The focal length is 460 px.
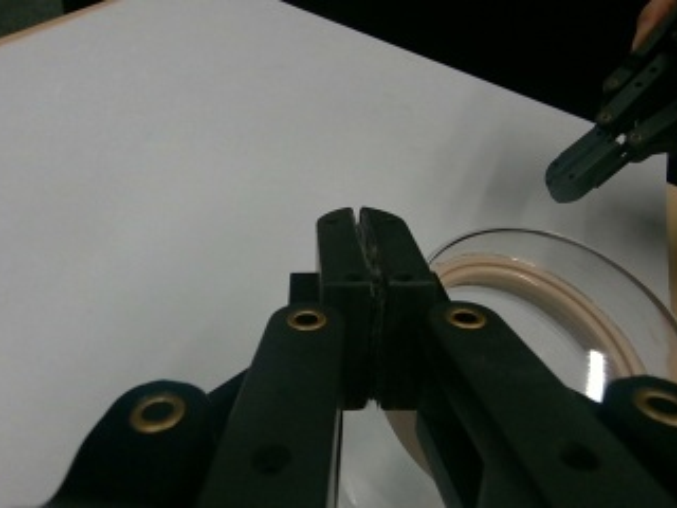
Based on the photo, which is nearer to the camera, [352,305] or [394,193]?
[352,305]

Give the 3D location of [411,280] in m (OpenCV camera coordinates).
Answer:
(0.013, 0.005, 0.085)

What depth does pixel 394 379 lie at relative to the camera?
88mm

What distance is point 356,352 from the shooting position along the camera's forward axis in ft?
0.286

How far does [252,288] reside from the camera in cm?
24.4

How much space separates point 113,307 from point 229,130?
16.5cm

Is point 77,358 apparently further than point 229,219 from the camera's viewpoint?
No

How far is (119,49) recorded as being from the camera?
0.374 metres

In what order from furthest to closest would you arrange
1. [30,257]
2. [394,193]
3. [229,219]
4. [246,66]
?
[246,66], [394,193], [229,219], [30,257]

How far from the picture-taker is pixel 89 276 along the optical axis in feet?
0.747

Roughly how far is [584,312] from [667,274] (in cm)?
23.2

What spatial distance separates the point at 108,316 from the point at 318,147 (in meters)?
0.191

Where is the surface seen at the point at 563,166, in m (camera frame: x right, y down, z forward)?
(0.133, -0.052, 0.275)

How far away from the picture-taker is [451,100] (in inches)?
16.83

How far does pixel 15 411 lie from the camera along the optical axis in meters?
0.180

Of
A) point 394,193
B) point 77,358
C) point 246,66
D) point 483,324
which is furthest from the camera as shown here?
point 246,66

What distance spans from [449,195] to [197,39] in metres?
0.270

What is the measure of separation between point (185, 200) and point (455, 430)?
23.9 centimetres

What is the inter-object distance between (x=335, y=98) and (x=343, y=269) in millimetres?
330

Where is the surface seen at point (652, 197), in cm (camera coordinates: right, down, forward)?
(26.1, -4.7, 38.7)

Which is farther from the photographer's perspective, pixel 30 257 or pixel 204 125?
pixel 204 125

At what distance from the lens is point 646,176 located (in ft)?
1.329

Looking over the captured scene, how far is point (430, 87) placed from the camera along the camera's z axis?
437 millimetres
